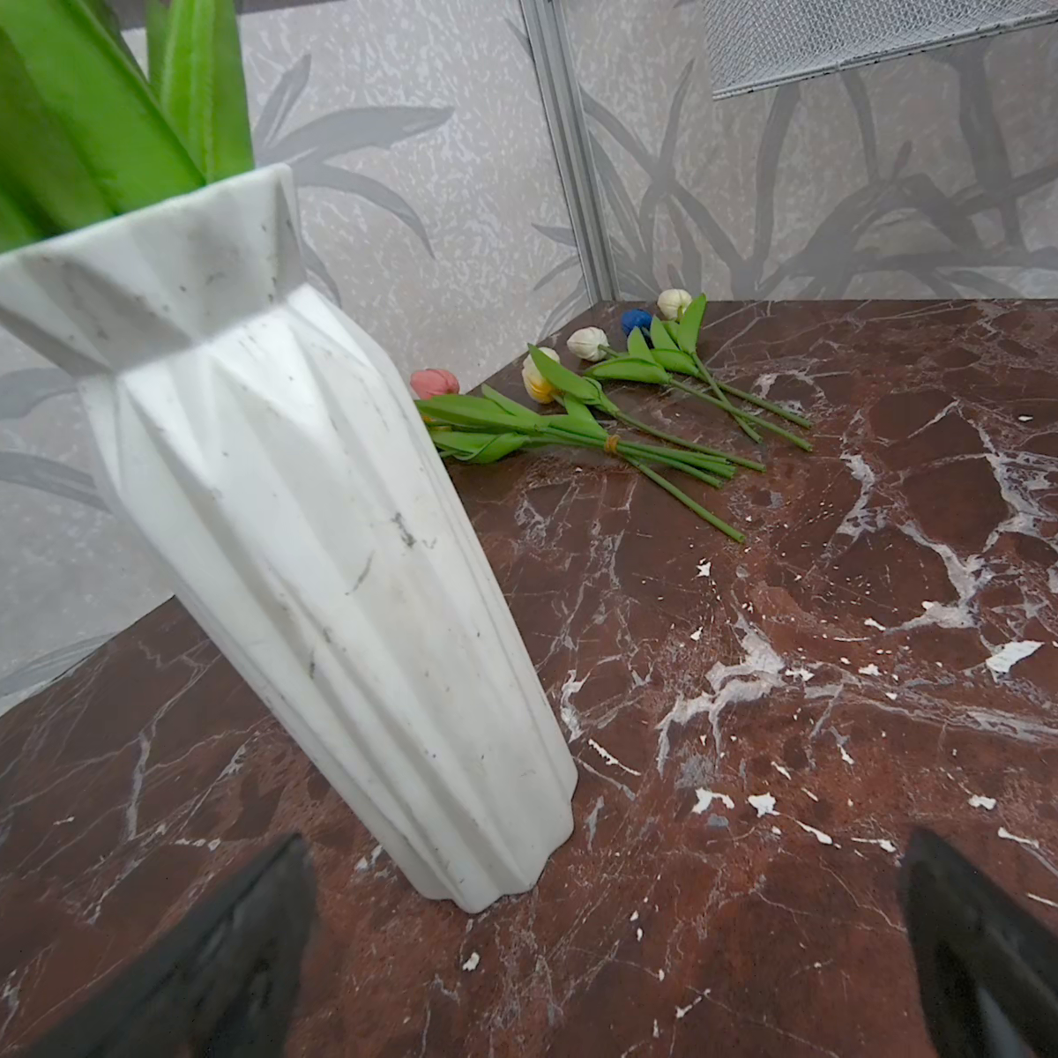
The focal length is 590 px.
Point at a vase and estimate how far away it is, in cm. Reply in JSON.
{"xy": [272, 472], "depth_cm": 14.2}
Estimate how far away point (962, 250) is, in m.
0.593
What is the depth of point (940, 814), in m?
0.229
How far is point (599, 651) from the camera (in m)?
0.333
